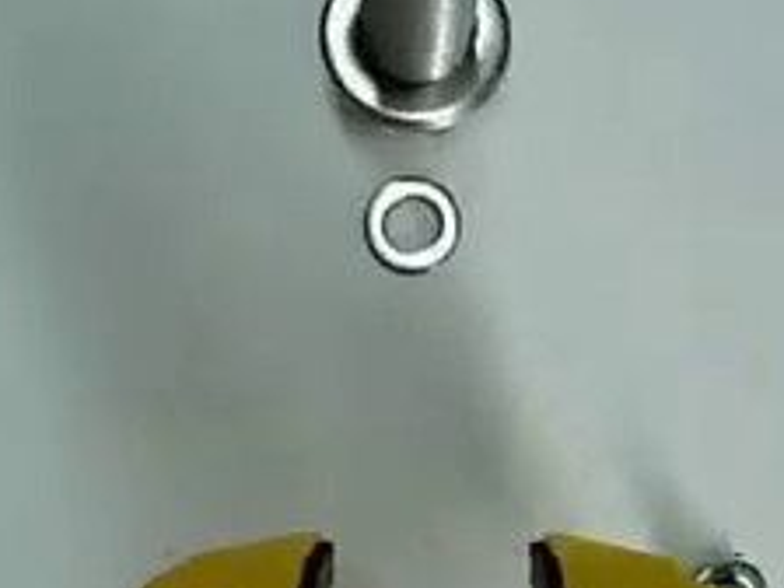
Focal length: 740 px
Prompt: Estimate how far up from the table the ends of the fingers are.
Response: 0.7 inches.

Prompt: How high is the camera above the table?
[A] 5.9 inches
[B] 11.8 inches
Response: A

